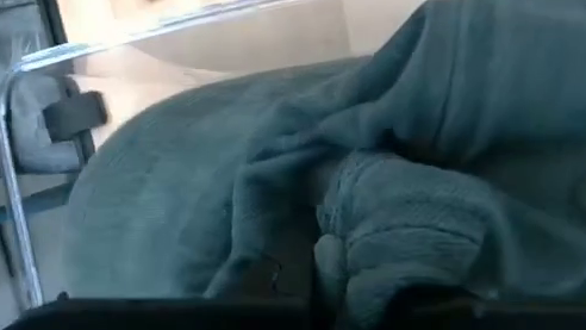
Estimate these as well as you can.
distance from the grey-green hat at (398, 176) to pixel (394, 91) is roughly 27 mm
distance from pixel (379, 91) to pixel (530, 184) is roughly 46 mm
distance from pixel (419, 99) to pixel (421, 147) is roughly 13 mm
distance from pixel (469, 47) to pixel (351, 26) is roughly 81 mm
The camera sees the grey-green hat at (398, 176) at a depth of 85 mm.
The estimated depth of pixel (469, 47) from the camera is 96 mm.
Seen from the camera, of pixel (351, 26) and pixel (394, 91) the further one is pixel (351, 26).
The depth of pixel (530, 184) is 102 mm.
